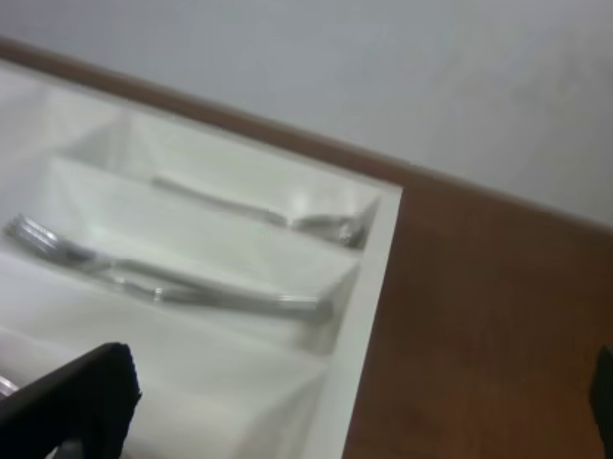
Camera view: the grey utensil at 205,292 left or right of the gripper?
Left

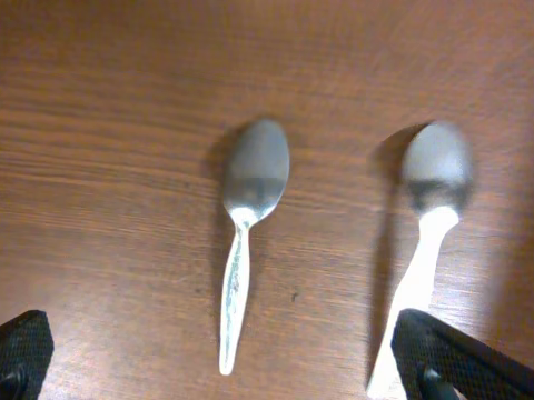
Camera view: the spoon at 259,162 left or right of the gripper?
Right

